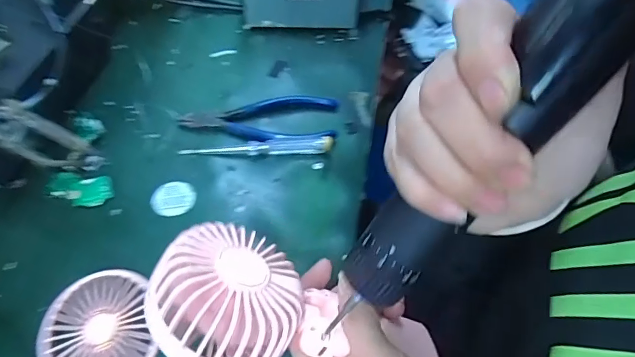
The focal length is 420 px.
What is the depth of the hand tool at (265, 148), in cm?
39.4
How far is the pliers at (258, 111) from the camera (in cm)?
41.3
